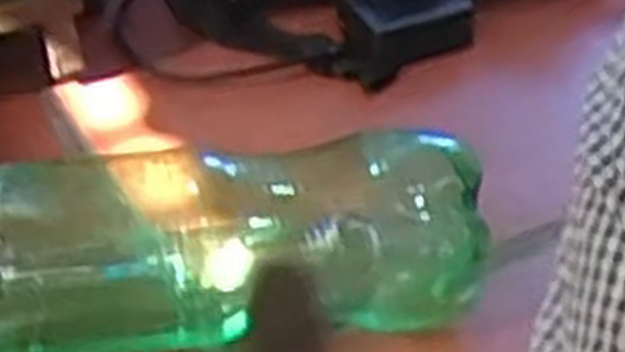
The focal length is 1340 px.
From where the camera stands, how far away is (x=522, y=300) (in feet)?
2.304

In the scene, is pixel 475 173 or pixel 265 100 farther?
pixel 265 100

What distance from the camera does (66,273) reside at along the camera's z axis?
66.7 cm

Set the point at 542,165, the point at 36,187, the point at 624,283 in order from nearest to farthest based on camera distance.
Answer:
1. the point at 624,283
2. the point at 36,187
3. the point at 542,165

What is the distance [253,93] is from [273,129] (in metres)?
0.026

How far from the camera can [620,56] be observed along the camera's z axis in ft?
1.618

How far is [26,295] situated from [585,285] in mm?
328

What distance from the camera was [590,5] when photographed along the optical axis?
3.274ft

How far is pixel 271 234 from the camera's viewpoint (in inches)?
26.50

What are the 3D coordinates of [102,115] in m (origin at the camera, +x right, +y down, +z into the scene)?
(-0.138, -0.039, 0.886)

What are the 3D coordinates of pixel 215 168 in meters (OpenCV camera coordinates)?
(-0.048, -0.004, 0.673)

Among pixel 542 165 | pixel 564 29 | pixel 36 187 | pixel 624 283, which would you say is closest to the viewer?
pixel 624 283

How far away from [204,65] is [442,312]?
27.5 centimetres

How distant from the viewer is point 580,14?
3.245ft

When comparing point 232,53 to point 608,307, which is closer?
point 608,307

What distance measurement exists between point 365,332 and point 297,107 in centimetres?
21.9

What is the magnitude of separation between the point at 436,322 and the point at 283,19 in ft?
1.042

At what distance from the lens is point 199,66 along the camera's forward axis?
88.5 centimetres

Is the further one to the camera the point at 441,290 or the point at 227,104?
the point at 227,104

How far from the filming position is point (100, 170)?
69.6 cm

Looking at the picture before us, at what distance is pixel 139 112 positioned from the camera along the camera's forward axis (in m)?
0.876

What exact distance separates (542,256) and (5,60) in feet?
1.203

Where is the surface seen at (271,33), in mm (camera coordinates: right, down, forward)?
(-28, -100, 943)
